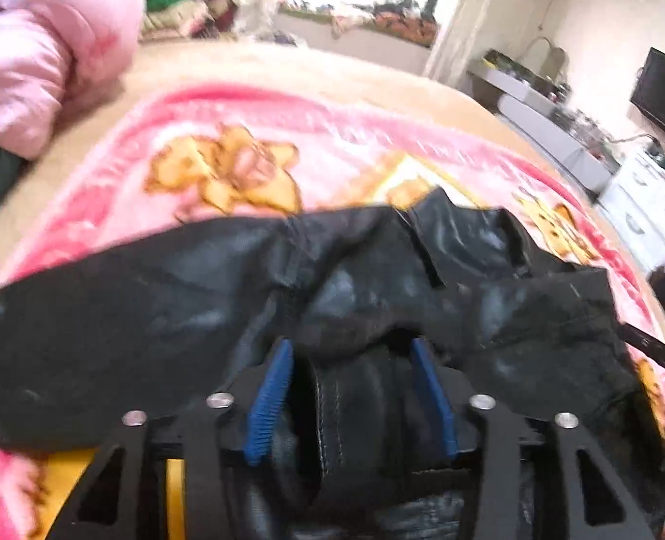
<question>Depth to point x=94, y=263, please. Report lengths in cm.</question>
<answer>18.1 cm.</answer>
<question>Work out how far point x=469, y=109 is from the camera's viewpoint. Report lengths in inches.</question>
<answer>40.2 in.</answer>
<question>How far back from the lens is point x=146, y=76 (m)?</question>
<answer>0.613 m.</answer>
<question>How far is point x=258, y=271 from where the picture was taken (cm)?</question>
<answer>20.1 cm.</answer>
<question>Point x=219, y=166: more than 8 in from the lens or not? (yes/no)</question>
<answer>Yes.</answer>
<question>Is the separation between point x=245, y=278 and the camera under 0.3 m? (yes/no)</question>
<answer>Yes.</answer>
